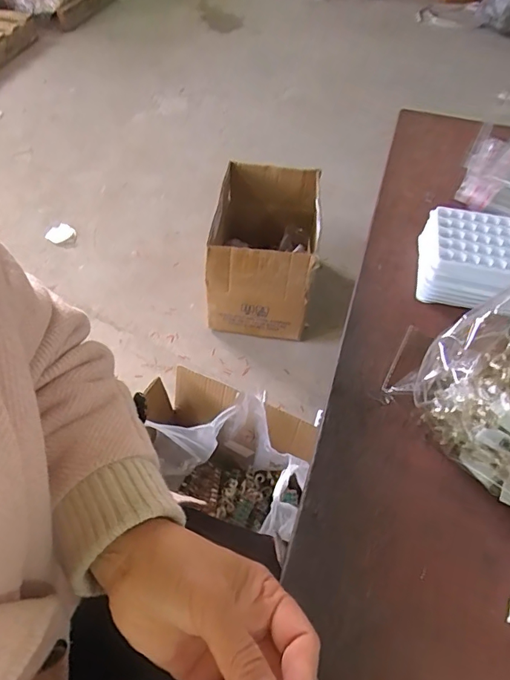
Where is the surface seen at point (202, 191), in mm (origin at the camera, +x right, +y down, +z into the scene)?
(-197, -555, 1692)

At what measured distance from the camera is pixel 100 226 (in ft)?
5.419

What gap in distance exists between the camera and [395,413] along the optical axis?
0.371 m

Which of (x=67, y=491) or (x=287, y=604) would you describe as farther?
(x=67, y=491)

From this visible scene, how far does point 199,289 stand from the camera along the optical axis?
137.7 cm

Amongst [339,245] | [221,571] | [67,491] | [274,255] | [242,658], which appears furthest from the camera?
[339,245]

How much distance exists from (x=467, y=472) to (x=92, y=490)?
26.9 centimetres

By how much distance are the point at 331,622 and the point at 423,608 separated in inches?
2.36

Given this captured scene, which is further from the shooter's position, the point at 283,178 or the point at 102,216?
the point at 102,216

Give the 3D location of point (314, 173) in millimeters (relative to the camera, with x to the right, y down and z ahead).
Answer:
(166, -470, 1300)

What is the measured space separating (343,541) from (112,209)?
1.650 meters

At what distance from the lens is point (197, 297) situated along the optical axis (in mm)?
1368

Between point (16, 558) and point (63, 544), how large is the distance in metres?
0.033

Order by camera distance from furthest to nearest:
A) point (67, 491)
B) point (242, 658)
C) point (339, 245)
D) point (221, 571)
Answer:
point (339, 245)
point (67, 491)
point (221, 571)
point (242, 658)

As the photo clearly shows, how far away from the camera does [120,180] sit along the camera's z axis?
178.7 centimetres

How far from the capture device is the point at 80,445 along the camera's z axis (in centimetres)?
29.3

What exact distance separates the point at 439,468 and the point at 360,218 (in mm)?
1322

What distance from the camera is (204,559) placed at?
0.245 metres

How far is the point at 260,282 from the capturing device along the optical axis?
114.2cm

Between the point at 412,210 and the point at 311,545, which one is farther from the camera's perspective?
the point at 412,210

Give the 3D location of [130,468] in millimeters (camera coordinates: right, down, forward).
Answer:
(-82, 85, 291)

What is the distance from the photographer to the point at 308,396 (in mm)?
1206

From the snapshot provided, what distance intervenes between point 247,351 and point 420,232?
0.823 meters
